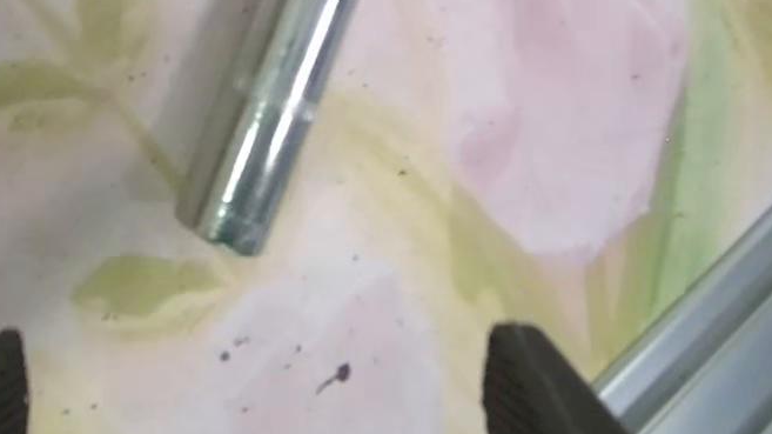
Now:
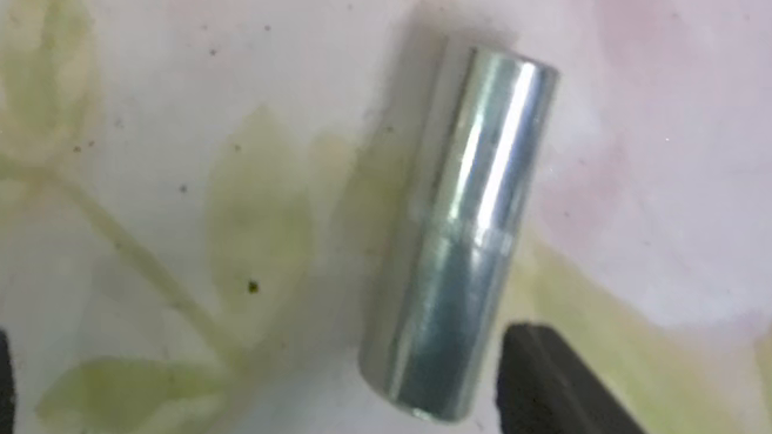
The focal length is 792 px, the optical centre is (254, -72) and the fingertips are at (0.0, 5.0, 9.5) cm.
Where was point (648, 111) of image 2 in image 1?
[537, 90]
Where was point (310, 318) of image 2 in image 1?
[291, 231]
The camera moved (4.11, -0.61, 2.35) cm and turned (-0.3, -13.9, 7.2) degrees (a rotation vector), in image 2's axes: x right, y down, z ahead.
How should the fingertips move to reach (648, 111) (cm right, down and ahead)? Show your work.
Match in image 1: (537, 90)
Lens distortion: small
Without the rotation = (537, 90) rotated by (0.3, 13.9, -7.2) degrees = (800, 52)
Disparity in x = 800 − 648 = 152 px
Pixels from centre = 800 − 254 = 546 px
Depth = (focal length × move right − pixels from centre × move ahead) / disparity = (792 × 4.11 − 546 × 2.35) / 152 = (3255.12 − 1283.1) / 152 = 1972.02 / 152 = 13.0 cm
Right of the camera ≈ 6.5 cm
Down from the camera ≈ 2.8 cm
From the fingertips = (right, down, depth) − fingertips = (6.5, 2.8, 13.0) − (0.0, 5.0, 9.5) = (6.5, -2.2, 3.5) cm
If I closed now, would that point be between the fingertips? no
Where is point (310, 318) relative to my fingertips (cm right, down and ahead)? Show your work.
Match in image 1: (291, 231)
Lens distortion: small
Without the rotation = (291, 231) rotated by (0.3, 13.9, -7.2) degrees = (529, 221)
Disparity in x = 529 − 310 = 219 px
Pixels from centre = 529 − 254 = 275 px
Depth = (focal length × move right − pixels from centre × move ahead) / disparity = (792 × 4.11 − 275 × 2.35) / 219 = (3255.12 − 646.25) / 219 = 2608.87 / 219 = 11.9 cm
Right of the camera ≈ 0.9 cm
Down from the camera ≈ 5.5 cm
From the fingertips = (right, down, depth) − fingertips = (0.9, 5.5, 11.9) − (0.0, 5.0, 9.5) = (0.9, 0.5, 2.4) cm
If I closed now, would that point be between the fingertips? no
